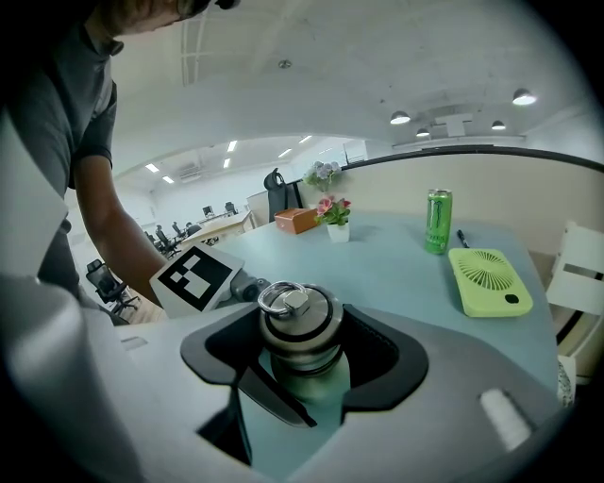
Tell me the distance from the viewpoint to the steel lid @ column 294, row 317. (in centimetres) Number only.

8.3

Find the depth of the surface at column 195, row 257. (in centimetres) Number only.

11.8

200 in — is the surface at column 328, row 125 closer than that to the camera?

yes

